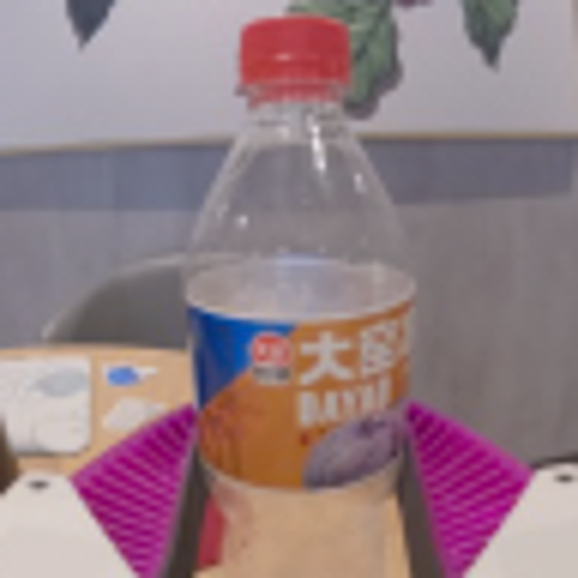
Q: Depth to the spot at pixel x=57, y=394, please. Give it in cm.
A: 45.8 cm
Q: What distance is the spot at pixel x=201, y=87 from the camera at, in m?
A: 1.188 m
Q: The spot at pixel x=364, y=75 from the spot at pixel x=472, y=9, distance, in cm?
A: 33.0 cm
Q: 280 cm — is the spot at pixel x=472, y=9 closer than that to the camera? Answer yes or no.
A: yes
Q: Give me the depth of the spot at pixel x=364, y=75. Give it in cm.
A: 116.7 cm
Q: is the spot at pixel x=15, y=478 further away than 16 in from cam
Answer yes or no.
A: no
